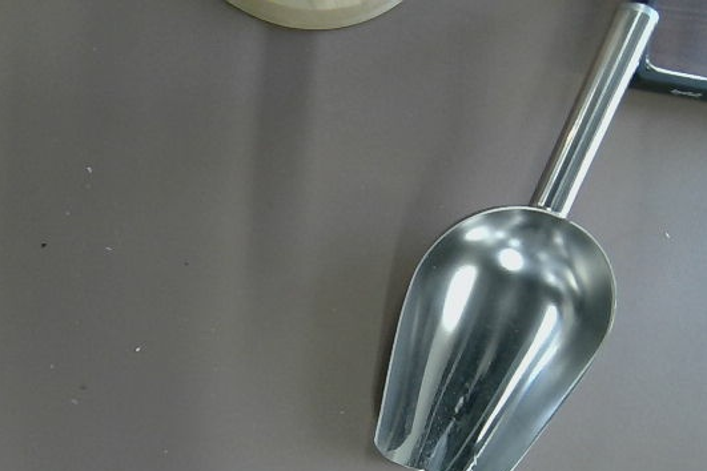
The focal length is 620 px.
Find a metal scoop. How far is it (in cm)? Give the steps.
Position in the image: (511, 300)
Edges: (487, 210), (614, 302)
Span in the image = √((614 − 487)² + (302 − 210)²) = 157 px
True span ≈ 7.5 cm
Depth = focal length × true span ÷ span in the image = 620 × 7.5 ÷ 157 = 29.6 cm
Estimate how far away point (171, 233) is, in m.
0.308
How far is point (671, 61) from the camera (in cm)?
31.6
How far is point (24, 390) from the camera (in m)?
0.309
